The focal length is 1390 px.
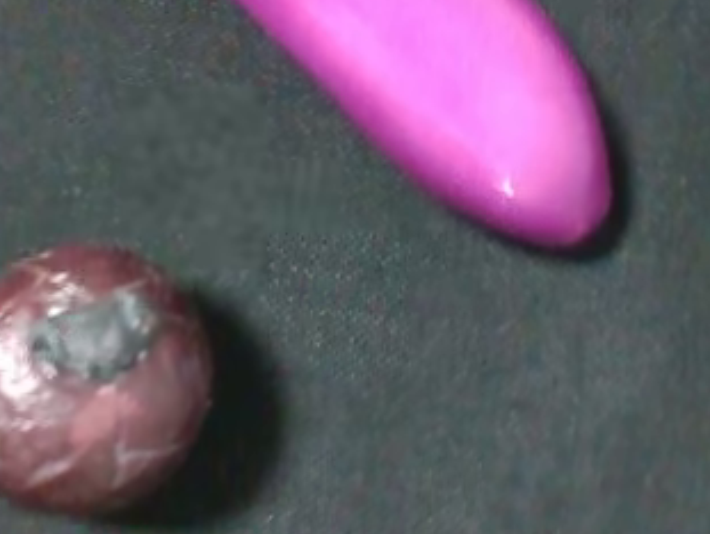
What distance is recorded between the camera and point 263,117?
13.92 inches

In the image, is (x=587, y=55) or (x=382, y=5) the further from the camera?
(x=587, y=55)

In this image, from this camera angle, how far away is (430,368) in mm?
351

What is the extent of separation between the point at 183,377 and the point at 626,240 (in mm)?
123

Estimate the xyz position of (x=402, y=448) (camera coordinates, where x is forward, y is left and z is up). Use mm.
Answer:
(349, -12, -45)

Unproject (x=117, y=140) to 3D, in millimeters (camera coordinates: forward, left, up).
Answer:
(351, 59, 32)

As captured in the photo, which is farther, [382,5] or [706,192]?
[706,192]

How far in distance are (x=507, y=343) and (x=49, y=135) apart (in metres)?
0.126

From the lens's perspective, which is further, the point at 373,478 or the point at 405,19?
the point at 373,478

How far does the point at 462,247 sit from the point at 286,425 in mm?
63

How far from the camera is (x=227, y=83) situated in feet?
1.160

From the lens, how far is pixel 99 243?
0.348 metres

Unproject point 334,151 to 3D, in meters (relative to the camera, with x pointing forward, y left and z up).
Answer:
(0.354, 0.005, 0.029)

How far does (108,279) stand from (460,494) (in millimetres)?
106

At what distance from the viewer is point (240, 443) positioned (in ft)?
1.136

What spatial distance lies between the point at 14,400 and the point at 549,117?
13.4cm

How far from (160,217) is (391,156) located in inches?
2.41

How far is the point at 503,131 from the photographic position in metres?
0.318

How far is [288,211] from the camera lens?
352mm

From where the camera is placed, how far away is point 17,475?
11.71 inches

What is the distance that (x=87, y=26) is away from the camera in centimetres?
35.2
